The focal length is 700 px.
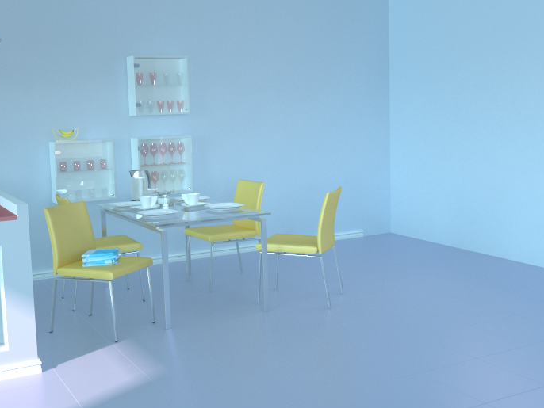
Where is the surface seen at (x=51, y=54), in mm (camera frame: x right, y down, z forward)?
(-1612, -1098, 5046)

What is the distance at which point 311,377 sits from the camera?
3.16 meters

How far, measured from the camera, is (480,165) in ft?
18.6

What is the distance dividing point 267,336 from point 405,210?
317 cm

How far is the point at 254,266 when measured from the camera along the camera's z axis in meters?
5.45

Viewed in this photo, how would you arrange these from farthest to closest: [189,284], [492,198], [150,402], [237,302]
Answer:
[492,198]
[189,284]
[237,302]
[150,402]

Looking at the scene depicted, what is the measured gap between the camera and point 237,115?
231 inches

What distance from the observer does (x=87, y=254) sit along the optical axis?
381 centimetres

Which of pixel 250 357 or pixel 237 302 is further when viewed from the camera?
pixel 237 302

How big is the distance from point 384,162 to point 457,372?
368 cm

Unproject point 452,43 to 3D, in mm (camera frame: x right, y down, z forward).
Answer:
(1475, -1315, 5843)

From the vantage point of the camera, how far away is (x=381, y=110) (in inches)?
260

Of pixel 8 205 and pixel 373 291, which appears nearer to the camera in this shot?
pixel 8 205

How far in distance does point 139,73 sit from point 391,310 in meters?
2.56

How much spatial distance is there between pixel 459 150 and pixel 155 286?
2.75 metres

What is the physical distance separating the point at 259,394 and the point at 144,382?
0.54 m

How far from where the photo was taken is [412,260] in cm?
556

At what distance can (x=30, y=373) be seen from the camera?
3237 mm

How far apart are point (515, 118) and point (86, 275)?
338cm

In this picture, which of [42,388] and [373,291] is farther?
[373,291]

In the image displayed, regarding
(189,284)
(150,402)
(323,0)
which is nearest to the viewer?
(150,402)

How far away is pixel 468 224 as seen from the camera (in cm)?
587

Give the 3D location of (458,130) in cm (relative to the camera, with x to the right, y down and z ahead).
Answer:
(153, -61, 587)
